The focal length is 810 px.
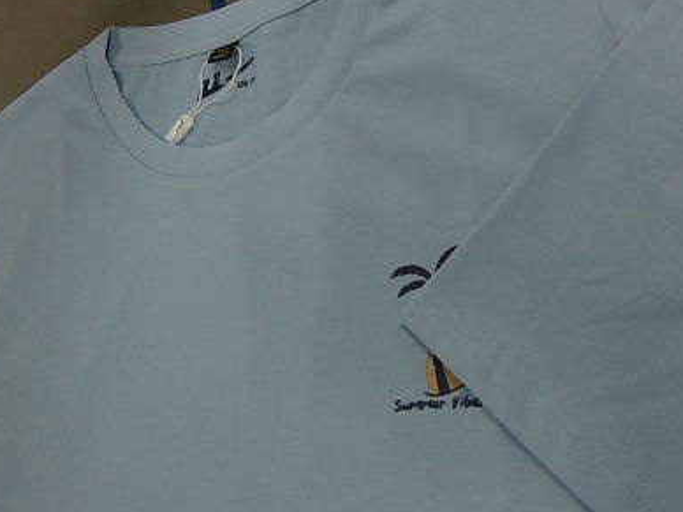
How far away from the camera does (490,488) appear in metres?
0.322

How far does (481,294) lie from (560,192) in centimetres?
5.3

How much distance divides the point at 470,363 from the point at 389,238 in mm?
70

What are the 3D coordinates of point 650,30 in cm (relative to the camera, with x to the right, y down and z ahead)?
(12.7, -9.3, 32.6)

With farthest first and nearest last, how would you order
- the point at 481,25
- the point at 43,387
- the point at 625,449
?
the point at 43,387
the point at 481,25
the point at 625,449

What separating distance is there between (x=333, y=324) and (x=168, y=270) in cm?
10.5

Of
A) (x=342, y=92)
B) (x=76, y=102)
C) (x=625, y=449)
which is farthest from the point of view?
(x=76, y=102)

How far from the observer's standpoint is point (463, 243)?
347mm

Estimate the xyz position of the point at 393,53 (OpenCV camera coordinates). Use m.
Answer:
(0.025, -0.098, 0.390)

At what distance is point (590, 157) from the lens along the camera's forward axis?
0.325 m

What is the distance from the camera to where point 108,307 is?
444mm

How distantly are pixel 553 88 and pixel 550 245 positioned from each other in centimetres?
7.1

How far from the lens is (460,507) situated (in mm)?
326

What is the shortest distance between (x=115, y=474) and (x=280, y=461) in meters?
0.097

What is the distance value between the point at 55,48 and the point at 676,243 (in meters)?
0.391

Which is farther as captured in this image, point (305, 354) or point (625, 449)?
point (305, 354)

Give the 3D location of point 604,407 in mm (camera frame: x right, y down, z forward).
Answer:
(99, 57, 302)

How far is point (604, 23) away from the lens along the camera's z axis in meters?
0.338

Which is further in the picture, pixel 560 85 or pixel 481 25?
pixel 481 25

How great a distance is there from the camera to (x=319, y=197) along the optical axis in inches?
15.42

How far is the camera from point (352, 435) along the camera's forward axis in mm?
357

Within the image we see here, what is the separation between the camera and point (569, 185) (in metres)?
0.328
